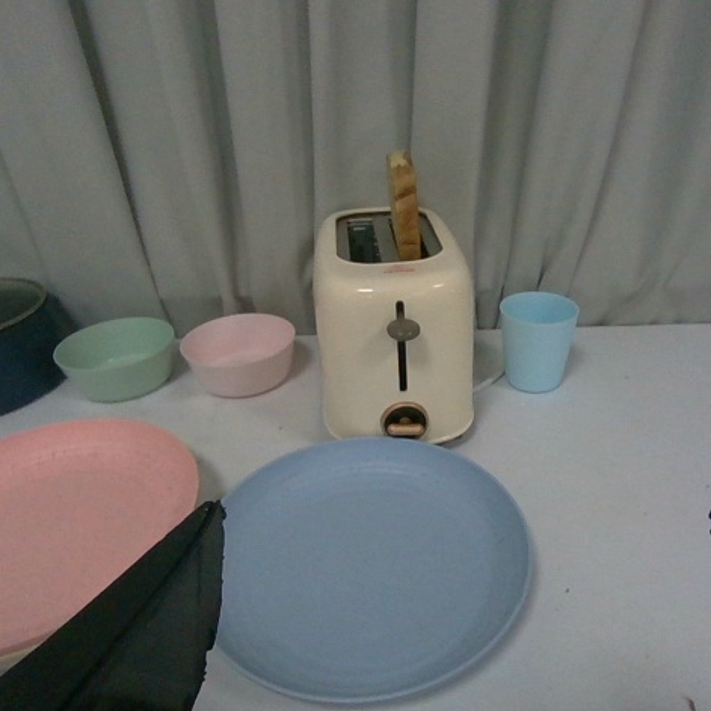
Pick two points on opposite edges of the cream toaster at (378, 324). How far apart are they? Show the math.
True span ≈ 12.8 cm
Edge pixels: (316, 324), (473, 324)
Apparent span = 473 - 316 = 157 px
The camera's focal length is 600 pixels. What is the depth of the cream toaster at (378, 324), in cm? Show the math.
Depth = focal length * true span / apparent span = 600 * 12.8 / 157 = 48.9 cm
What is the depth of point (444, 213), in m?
0.626
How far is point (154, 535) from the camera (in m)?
0.450
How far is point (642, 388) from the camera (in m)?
0.613
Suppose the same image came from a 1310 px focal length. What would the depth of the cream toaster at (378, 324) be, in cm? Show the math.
Depth = focal length * true span / apparent span = 1310 * 12.8 / 157 = 106.8 cm
